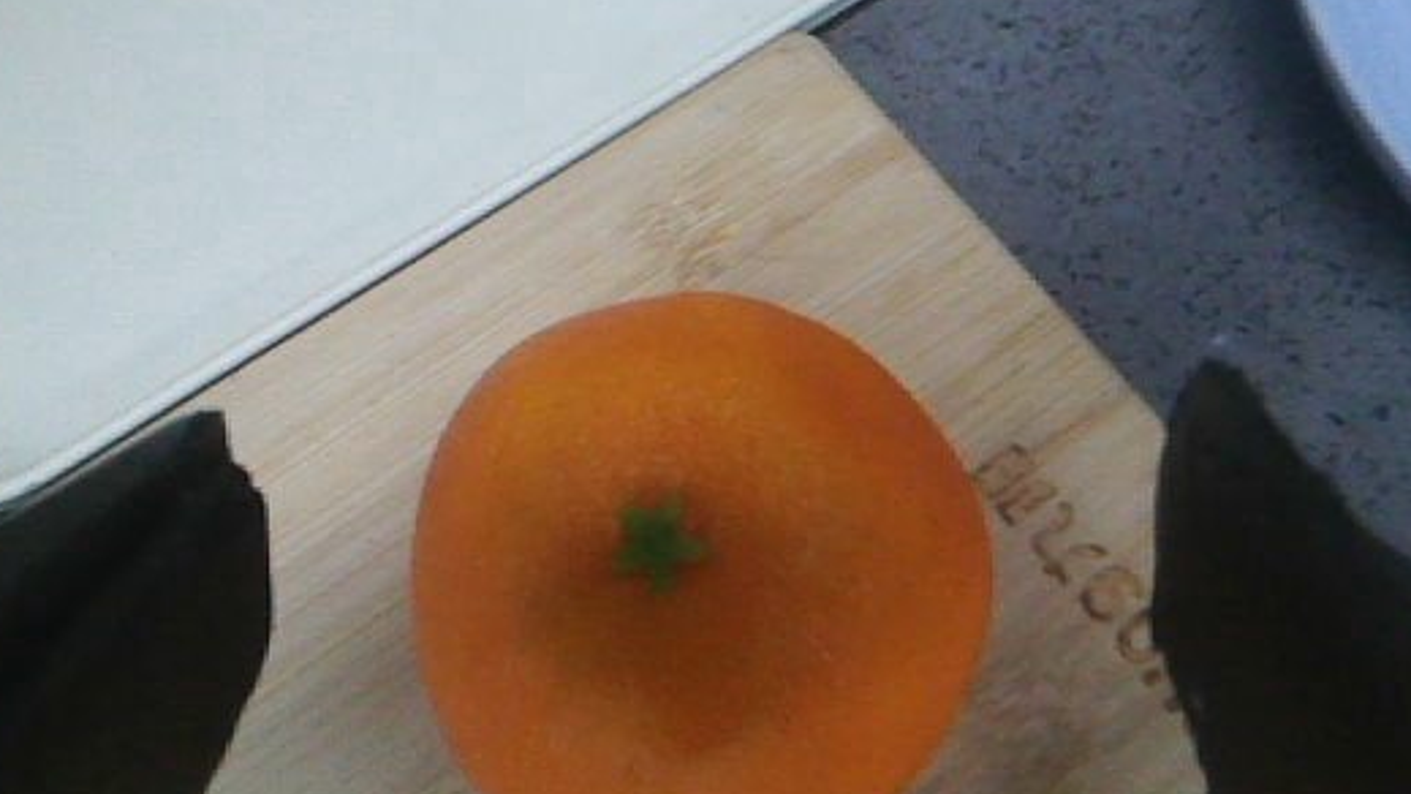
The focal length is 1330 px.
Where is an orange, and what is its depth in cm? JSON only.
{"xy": [702, 577], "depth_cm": 15.1}
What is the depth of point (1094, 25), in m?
0.257
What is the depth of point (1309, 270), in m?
0.232
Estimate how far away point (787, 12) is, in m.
0.254
